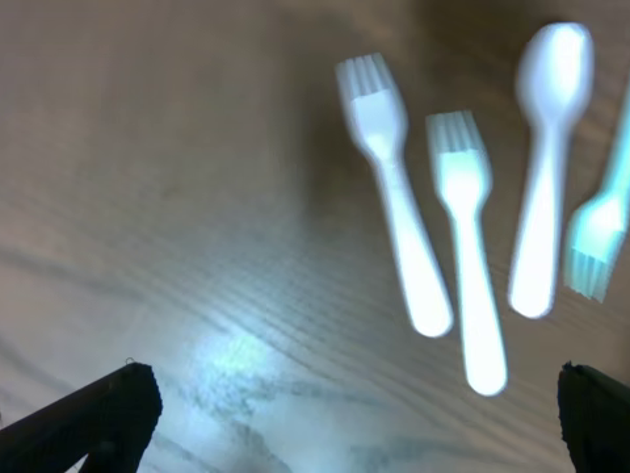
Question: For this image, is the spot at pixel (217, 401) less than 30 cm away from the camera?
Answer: Yes

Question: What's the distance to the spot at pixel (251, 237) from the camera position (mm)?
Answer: 241 mm

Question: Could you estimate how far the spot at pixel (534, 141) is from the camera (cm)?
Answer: 23.2 cm

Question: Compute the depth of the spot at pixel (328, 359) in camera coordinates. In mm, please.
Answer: 243 mm

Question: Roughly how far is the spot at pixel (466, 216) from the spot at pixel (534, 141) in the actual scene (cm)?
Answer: 5.8 cm

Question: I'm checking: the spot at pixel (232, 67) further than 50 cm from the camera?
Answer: No

